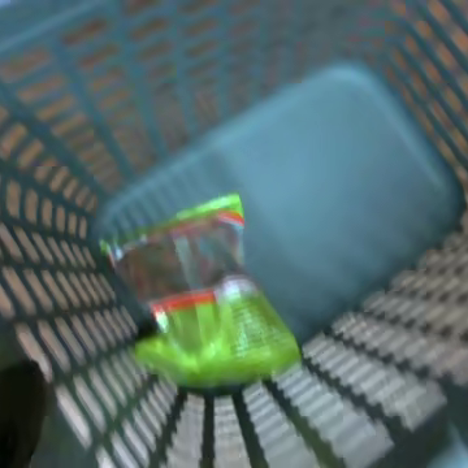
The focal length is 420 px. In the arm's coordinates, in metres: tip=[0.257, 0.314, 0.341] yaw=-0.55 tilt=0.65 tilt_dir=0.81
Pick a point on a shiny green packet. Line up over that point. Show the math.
Shiny green packet: pixel (202, 313)
Where the gripper would land: (211, 332)
Offset right in the picture: about -0.008 m
Offset up in the picture: about 0.014 m
Picture right, in the arm's axes = (cos(yaw), sin(yaw)) = (cos(-0.55), sin(-0.55)) = (0.853, -0.523)
Picture up, in the arm's axes = (-sin(yaw), cos(yaw)) = (0.523, 0.853)
Move = offset right * picture right + offset up * picture up = -0.008 * (0.853, -0.523) + 0.014 * (0.523, 0.853) = (0.000, 0.016) m
New position = tip + move = (0.257, 0.314) + (0.000, 0.016) = (0.257, 0.330) m
Distance to move = sqrt(0.000^2 + 0.016^2) = 0.016 m
Already lined up (within 0.02 m)? 0.016 < 0.02, so yes
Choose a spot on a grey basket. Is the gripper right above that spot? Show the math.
Grey basket: pixel (404, 351)
Where the gripper would land: (211, 332)
Offset right in the picture: about 0.120 m
Offset up in the picture: about -0.008 m
Picture right, in the arm's axes = (cos(yaw), sin(yaw)) = (cos(-0.55), sin(-0.55)) = (0.853, -0.523)
Picture up, in the arm's axes = (-sin(yaw), cos(yaw)) = (0.523, 0.853)
Move = offset right * picture right + offset up * picture up = 0.120 * (0.853, -0.523) + (-0.008) * (0.523, 0.853) = (0.098, -0.070) m
New position = tip + move = (0.257, 0.314) + (0.098, -0.070) = (0.355, 0.244) m
Distance to move = sqrt(0.098^2 + (-0.070)^2) = 0.120 m
Lined up (within 0.02 m)? 0.120 >= 0.02, so no
